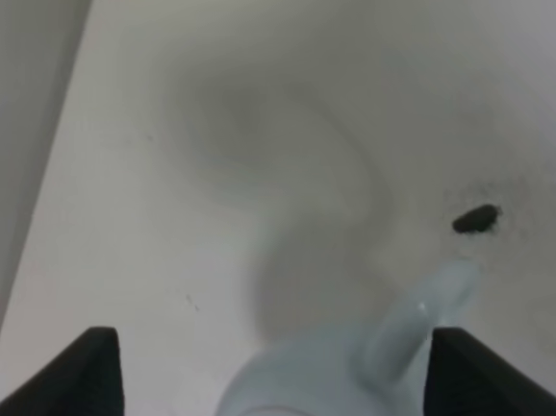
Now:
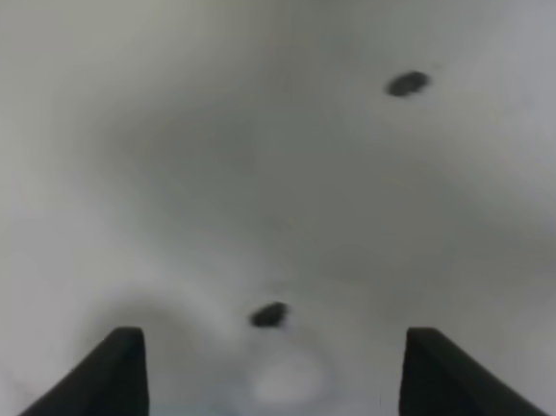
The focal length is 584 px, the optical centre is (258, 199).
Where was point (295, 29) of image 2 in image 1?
out of view
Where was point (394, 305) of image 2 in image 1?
out of view
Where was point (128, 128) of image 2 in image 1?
[293, 31]
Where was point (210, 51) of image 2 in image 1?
out of view
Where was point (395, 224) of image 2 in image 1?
out of view
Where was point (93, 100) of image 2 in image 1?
[254, 6]
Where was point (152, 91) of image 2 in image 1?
out of view
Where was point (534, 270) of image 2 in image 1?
out of view
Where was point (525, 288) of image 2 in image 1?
out of view
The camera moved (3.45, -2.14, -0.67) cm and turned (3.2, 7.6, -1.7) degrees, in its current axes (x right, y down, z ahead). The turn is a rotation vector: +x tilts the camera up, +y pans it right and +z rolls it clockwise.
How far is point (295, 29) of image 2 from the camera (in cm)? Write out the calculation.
In image 1: out of view, so can't triangulate
Depth by eye ≈ 18.4 cm
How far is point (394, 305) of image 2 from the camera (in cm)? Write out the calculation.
In image 1: out of view, so can't triangulate
Depth by eye ≈ 17.4 cm
